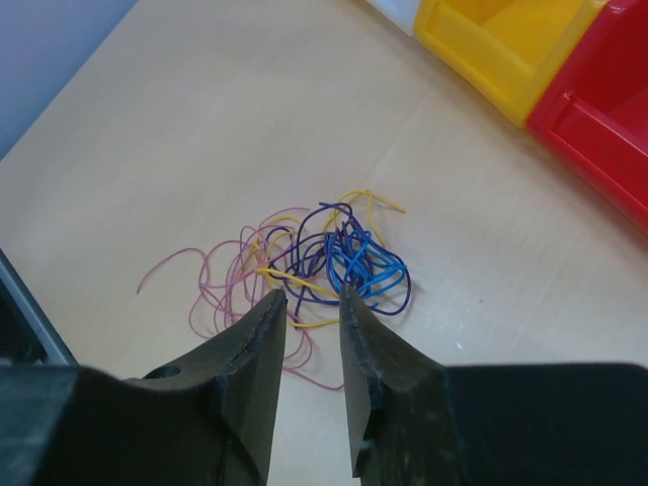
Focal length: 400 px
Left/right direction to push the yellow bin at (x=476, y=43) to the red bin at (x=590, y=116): right.
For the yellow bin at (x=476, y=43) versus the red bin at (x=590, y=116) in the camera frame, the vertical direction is up.
